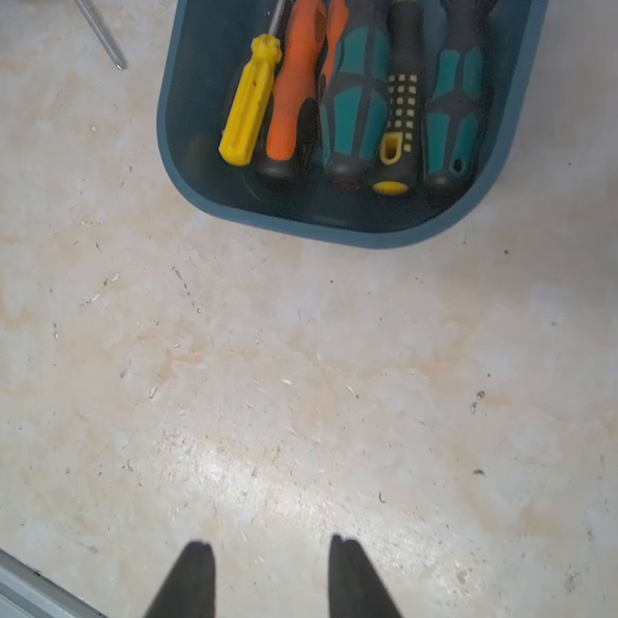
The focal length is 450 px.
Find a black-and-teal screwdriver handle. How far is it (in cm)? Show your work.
Location: (454, 110)
Endpoints: (435, 78), (484, 84)
Size in the image = sqrt((484 - 435)^2 + (84 - 78)^2) = 49 px
Physical size ≈ 2.2 cm
Depth = focal length * physical size / size in the image = 450 * 2.2 / 49 = 20.2 cm
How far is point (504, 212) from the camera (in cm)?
23.2
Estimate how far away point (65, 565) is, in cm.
31.7
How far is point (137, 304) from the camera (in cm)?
30.7
